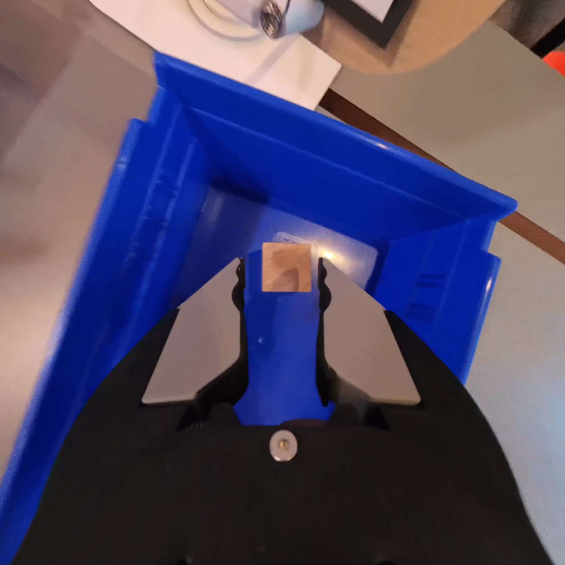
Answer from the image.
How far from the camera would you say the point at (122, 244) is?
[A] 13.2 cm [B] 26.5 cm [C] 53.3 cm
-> A
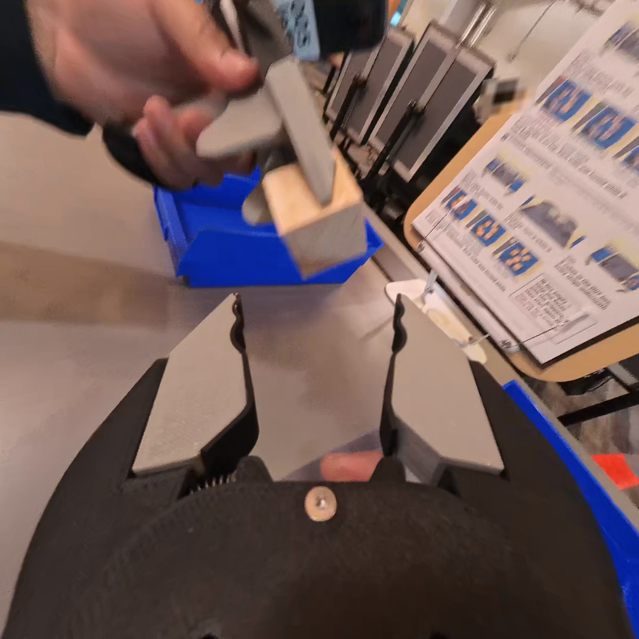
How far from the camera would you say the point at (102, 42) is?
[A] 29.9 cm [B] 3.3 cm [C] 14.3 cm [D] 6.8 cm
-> C
